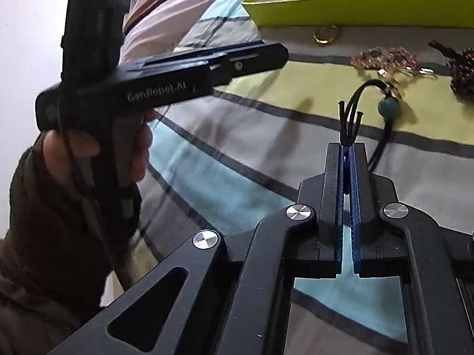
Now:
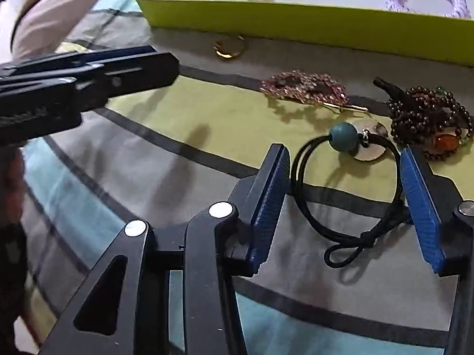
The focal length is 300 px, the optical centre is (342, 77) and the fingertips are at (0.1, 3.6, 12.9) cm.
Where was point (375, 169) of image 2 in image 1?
[437, 115]
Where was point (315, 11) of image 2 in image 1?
out of view
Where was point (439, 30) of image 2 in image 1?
out of view
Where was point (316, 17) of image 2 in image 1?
[392, 3]
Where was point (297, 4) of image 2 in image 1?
out of view
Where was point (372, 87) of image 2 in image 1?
[435, 52]
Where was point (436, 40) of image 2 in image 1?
out of view
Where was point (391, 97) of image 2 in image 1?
[449, 59]
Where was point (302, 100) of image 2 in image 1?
[383, 68]
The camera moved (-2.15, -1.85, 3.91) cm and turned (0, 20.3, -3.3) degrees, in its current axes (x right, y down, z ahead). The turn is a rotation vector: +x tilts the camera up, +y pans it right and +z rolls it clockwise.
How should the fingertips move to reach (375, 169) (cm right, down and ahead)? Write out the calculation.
In image 1: (437, 115)
Lens distortion: small
Corrected for the turn = (437, 115) rotated by (0, -20.3, 3.3) degrees = (326, 115)
Parallax in y = 115 - 169 = -54 px
Pixels from centre = 115 - 77 = 38 px
Depth = (focal length · move down - pixels from centre · move ahead) / parallax = (300 · (-1.85) - 38 · 3.91) / (-54) = (-555 - 148.58) / (-54) = -703.58 / (-54) = 13.0 cm
Right of the camera = (x - centre x) · depth / focal length = (375 - 342) · 13.0 / 300 = 1.4 cm
Down from the camera = (y - centre y) · depth / focal length = (169 - 77) · 13.0 / 300 = 4.0 cm
Offset = (right, down, depth) - fingertips = (1.4, 4.0, 13.0) - (0.1, 3.6, 12.9) = (1.3, 0.4, 0.1) cm
Between the fingers? yes
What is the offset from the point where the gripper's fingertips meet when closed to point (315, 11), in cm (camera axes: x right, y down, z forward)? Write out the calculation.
In image 1: out of view, so can't triangulate
Depth by eye ≈ 15.8 cm
Right of the camera = (x - centre x) · depth / focal length = (315 - 342) · 15.8 / 300 = -1.4 cm
Down from the camera = (y - centre y) · depth / focal length = (11 - 77) · 15.8 / 300 = -3.5 cm
Offset = (right, down, depth) - fingertips = (-1.4, -3.5, 15.8) - (0.1, 3.6, 12.9) = (-1.5, -7.1, 2.9) cm
Between the fingers? no
